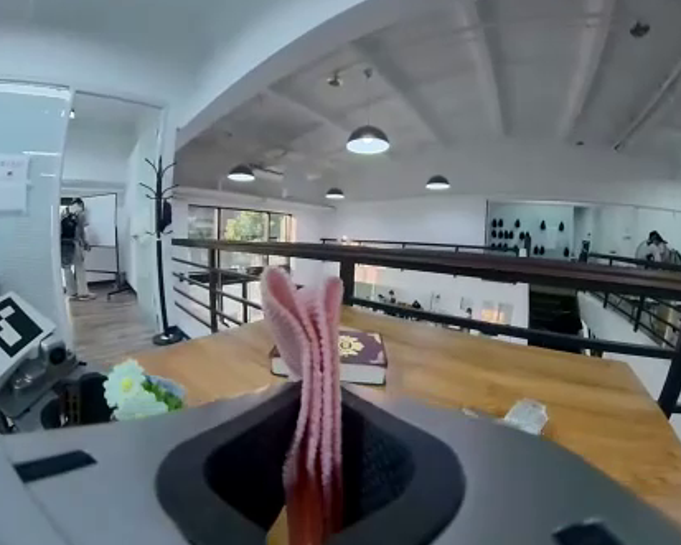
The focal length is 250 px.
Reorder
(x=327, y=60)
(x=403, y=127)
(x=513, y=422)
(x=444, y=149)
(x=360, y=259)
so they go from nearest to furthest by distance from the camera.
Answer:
(x=513, y=422), (x=360, y=259), (x=327, y=60), (x=403, y=127), (x=444, y=149)

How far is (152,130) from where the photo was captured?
6.543 ft

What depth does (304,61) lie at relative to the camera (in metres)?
1.221

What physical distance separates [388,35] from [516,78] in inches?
81.89

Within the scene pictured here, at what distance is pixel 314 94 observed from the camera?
3.532m

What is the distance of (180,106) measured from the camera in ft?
6.382

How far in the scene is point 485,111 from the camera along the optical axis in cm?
373.5

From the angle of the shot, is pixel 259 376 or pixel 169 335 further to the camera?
pixel 169 335

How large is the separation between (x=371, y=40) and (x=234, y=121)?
287.6 cm

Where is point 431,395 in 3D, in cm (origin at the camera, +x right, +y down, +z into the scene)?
(16.1, 21.8, 40.8)

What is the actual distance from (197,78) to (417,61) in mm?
2849

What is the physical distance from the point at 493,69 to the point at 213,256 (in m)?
4.343

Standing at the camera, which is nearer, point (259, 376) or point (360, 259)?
point (259, 376)

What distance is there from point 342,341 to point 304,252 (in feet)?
2.454

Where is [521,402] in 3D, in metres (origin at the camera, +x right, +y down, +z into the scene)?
(0.278, 0.198, 0.316)

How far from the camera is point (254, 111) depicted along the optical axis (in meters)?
3.790

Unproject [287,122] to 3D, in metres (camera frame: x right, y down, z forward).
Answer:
(-0.983, -2.885, 4.278)

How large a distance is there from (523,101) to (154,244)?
5.650m

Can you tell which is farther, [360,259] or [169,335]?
[169,335]

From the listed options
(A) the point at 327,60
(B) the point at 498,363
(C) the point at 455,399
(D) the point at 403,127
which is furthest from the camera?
(D) the point at 403,127

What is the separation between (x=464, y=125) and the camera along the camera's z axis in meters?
4.337

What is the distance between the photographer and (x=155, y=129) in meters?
1.936

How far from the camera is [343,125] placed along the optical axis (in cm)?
455.2
